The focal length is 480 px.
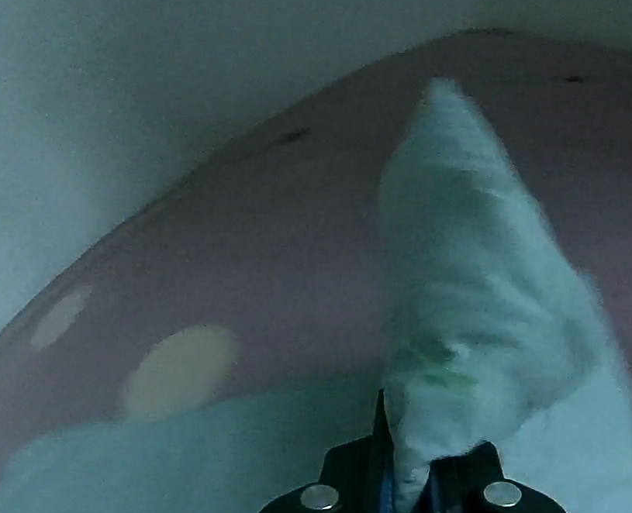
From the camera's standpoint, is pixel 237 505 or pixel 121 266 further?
pixel 121 266

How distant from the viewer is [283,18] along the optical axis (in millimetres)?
667

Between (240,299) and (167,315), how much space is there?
3.45 inches

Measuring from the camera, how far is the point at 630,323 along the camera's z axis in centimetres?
21.8

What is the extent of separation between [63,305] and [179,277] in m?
0.23

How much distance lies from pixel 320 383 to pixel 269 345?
0.06 metres

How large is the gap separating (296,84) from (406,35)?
0.20 metres

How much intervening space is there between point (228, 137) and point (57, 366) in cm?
41.2

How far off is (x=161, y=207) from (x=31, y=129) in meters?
0.24

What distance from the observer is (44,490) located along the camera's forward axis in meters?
0.32

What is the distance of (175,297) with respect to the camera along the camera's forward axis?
1.502 ft

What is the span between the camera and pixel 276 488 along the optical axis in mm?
244

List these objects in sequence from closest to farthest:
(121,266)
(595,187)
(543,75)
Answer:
(595,187)
(543,75)
(121,266)

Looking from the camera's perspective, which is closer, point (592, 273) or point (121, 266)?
point (592, 273)

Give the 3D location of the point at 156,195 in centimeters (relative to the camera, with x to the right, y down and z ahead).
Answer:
(-24.9, -9.5, 71.4)

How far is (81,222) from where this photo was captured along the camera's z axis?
2.225 ft

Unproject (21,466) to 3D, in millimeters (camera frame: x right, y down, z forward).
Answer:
(-278, 176, 347)

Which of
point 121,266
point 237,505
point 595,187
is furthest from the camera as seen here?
point 121,266

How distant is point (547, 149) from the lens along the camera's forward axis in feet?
1.23

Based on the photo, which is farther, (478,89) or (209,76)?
(209,76)

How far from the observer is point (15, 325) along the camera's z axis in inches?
25.31

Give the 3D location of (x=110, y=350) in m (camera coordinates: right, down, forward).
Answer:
(-0.208, 0.088, 0.444)

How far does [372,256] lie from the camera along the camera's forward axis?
365 mm
